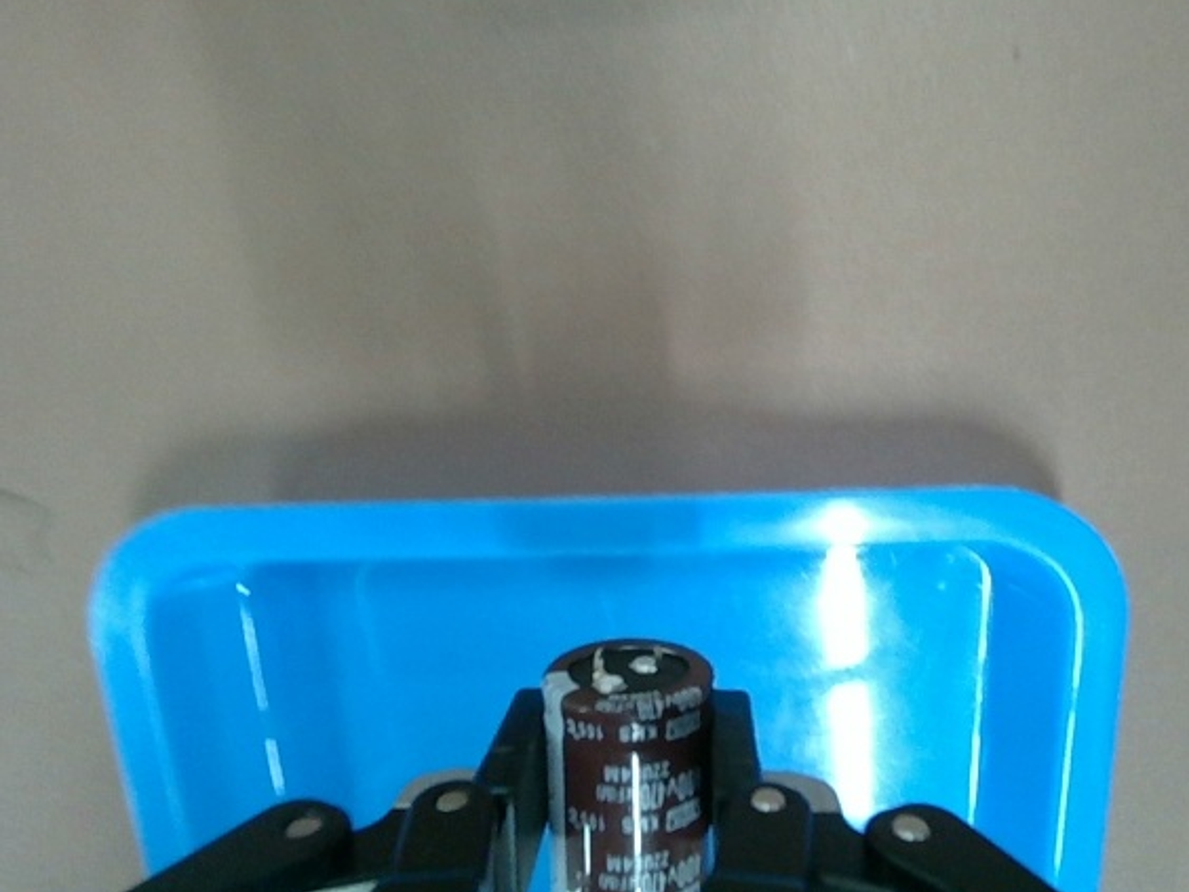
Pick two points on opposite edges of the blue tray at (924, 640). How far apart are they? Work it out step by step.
True size ~ 26.0 cm
Opposite edges: (97, 660), (1117, 701)
Apparent size = sqrt((1117 - 97)**2 + (701 - 660)**2) = 1021 px
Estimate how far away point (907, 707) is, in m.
0.239
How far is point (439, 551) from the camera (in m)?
0.197
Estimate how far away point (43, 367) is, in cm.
22.4
